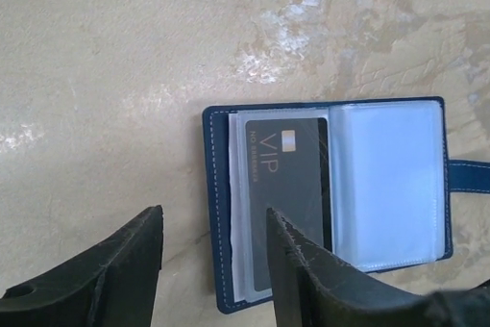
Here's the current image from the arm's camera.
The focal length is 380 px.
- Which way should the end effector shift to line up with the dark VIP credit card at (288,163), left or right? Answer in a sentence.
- Relative to the end effector, the dark VIP credit card falls on the right.
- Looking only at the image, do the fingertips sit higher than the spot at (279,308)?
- Yes.
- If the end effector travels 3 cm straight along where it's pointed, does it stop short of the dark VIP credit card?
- Yes
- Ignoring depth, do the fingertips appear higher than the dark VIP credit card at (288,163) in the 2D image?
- No.
